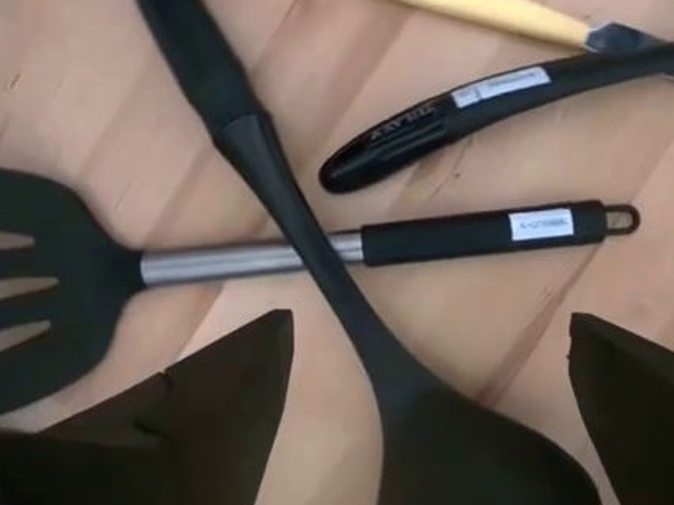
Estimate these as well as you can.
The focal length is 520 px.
Q: Estimate depth: the spatula seen at (476,473). Answer in centimeters. Leave out the unit.
A: 21.9
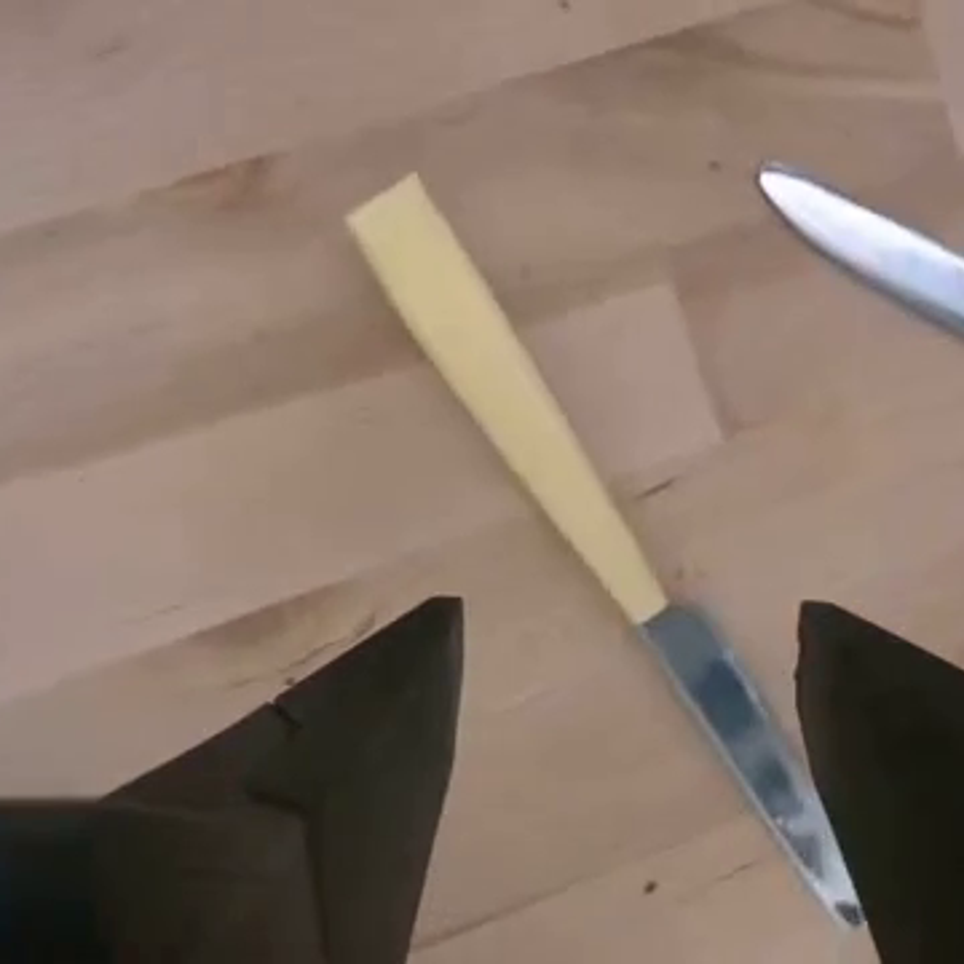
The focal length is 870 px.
Q: Estimate depth: the pale yellow handle seen at (440,293). Answer in centimeters. Leave out the unit.
A: 18.2
